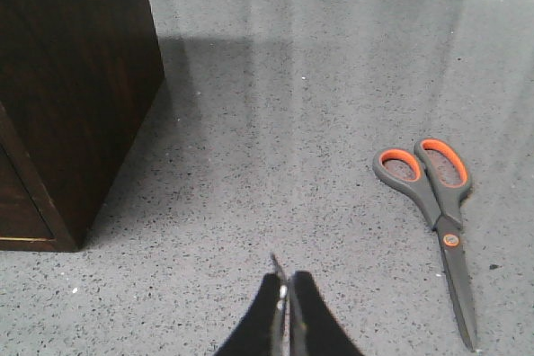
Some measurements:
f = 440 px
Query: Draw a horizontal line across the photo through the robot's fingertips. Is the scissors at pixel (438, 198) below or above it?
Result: above
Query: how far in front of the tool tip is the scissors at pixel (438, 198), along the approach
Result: about 0.226 meters
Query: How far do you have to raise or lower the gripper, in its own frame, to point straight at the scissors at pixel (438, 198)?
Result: down: 0.064 meters
